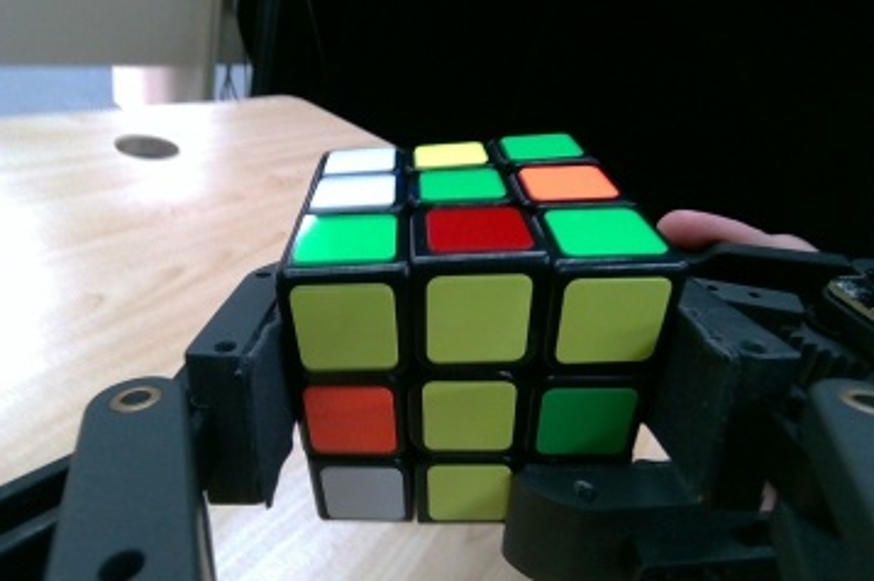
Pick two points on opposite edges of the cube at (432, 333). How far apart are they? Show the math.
Physical span: about 5.7 cm
Edge pixels: (290, 346), (672, 313)
Span in the image = sqrt((672 - 290)^2 + (346 - 313)^2) = 383 px
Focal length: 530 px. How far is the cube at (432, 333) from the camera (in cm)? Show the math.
Distance from the camera = focal length * physical span / span in the image = 530 * 5.7 / 383 = 7.9 cm
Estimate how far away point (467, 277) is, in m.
0.075
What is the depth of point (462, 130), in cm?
123.3
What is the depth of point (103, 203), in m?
0.354
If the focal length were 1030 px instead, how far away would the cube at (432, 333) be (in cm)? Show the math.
Distance from the camera = focal length * physical span / span in the image = 1030 * 5.7 / 383 = 15.3 cm
